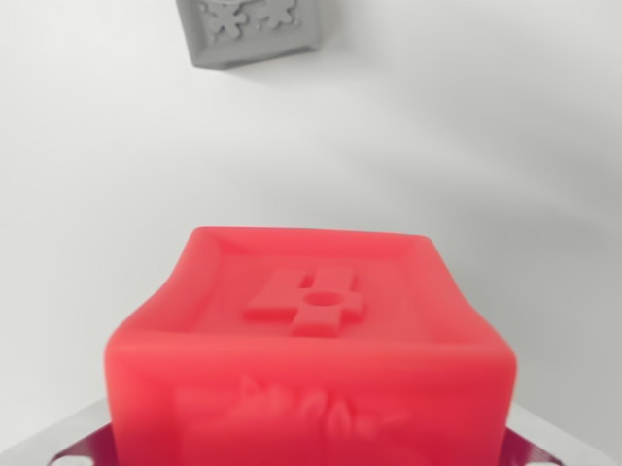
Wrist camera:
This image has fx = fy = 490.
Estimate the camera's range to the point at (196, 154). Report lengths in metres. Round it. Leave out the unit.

0.26

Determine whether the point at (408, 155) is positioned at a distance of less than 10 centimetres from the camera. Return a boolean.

False

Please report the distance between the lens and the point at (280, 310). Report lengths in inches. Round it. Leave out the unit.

3

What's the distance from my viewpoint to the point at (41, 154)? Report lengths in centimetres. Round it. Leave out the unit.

27

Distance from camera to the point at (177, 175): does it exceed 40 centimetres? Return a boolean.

False

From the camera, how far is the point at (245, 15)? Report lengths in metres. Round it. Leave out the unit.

0.20

